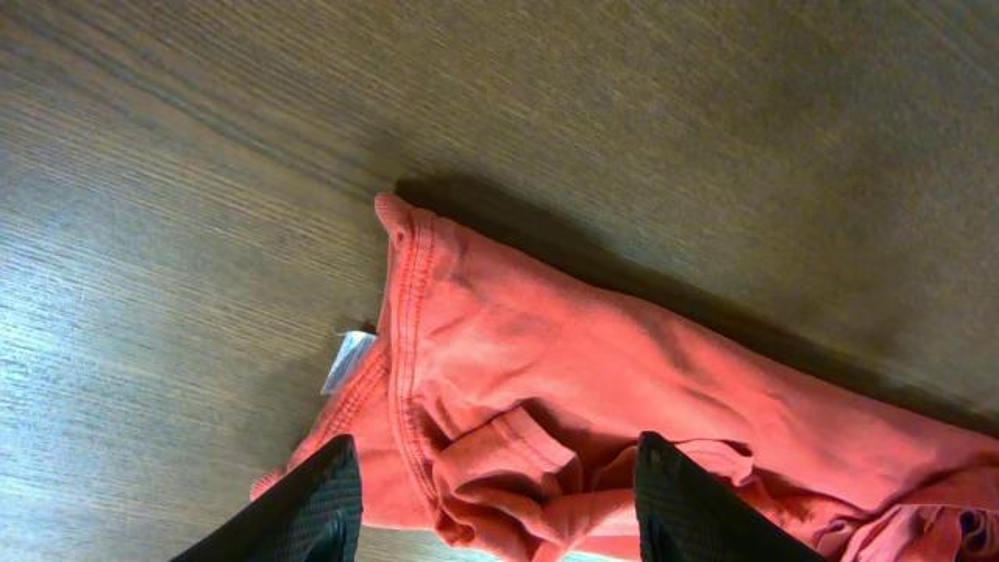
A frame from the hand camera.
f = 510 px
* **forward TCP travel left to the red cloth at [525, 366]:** 0.104 m
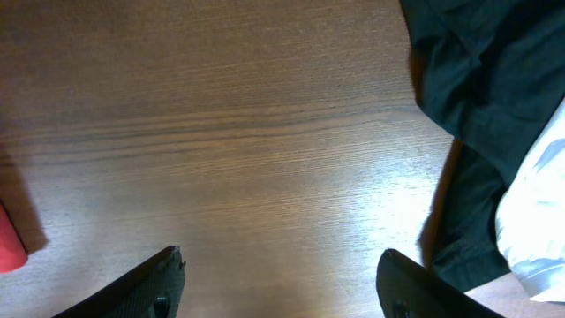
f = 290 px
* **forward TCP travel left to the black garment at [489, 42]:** 0.187 m
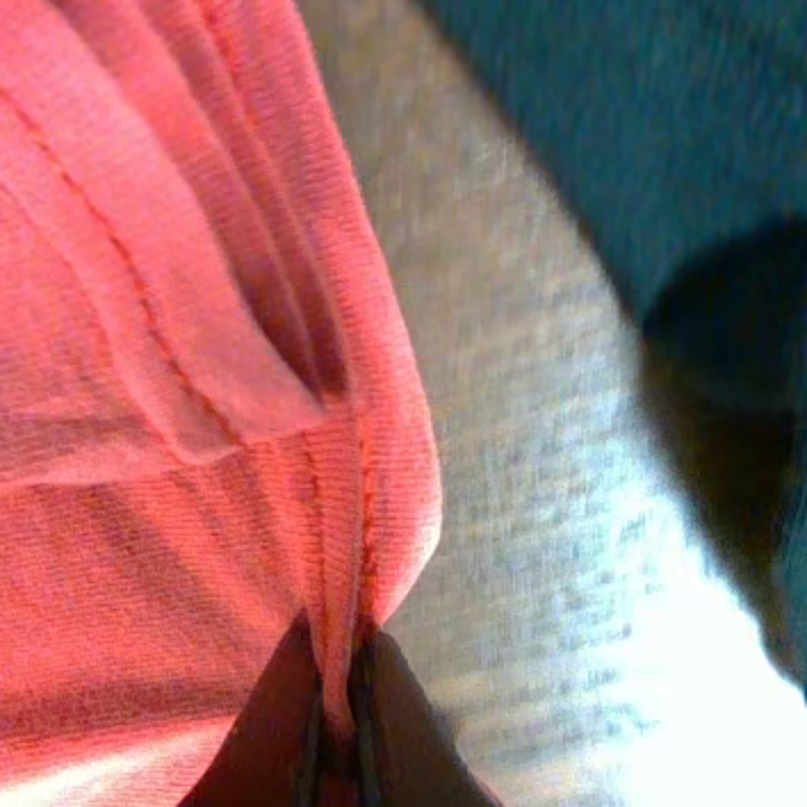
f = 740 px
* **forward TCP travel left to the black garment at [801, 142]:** 0.006 m
